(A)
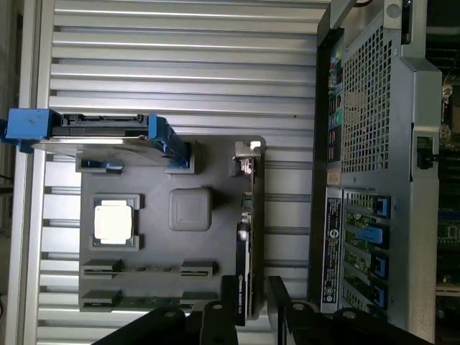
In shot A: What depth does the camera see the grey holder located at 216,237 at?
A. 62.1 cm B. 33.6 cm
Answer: B
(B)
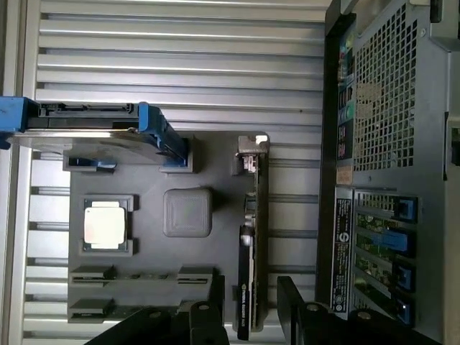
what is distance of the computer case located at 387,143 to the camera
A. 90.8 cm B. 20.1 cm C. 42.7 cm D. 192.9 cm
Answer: B
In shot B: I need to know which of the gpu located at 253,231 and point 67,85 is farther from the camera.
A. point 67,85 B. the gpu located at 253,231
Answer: A
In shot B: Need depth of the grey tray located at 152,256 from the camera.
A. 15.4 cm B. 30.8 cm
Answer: B
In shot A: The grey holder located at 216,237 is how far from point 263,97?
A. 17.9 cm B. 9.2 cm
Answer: A
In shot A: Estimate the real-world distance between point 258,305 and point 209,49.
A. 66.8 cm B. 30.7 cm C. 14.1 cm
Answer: B
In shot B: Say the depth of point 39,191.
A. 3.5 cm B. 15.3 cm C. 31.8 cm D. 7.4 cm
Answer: C
